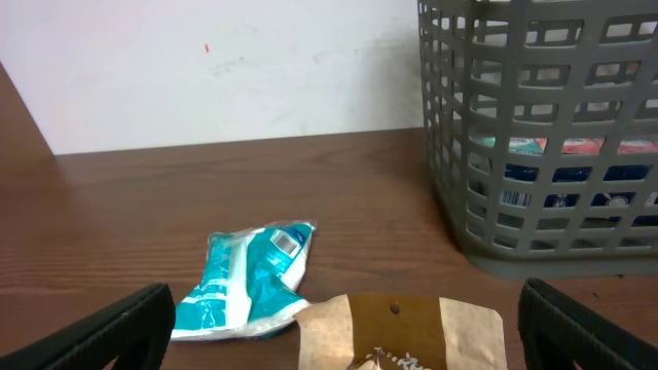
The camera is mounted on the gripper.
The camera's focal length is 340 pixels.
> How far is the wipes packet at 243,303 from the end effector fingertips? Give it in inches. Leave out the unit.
7.3
